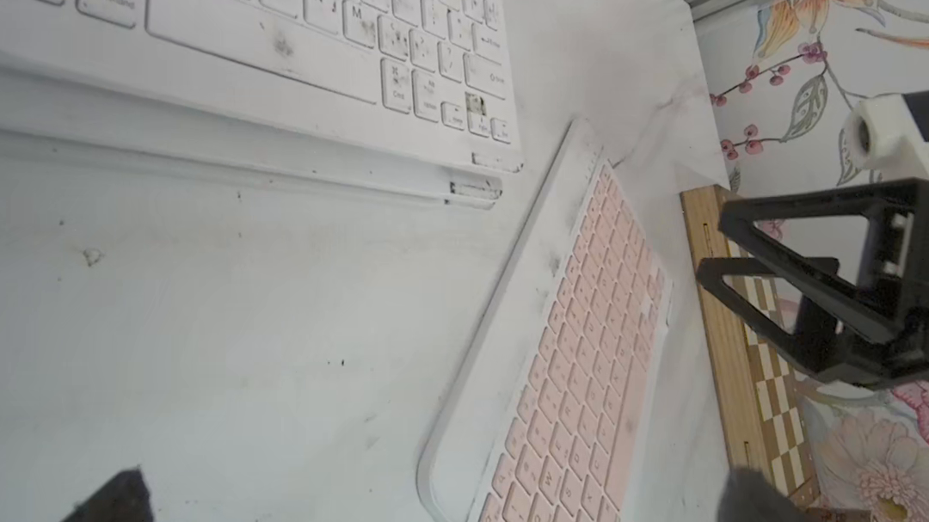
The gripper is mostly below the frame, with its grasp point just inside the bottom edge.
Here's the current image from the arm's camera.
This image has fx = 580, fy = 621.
The gap between the jaw tips and the wooden chessboard at (765, 439) is about 430 millimetres.
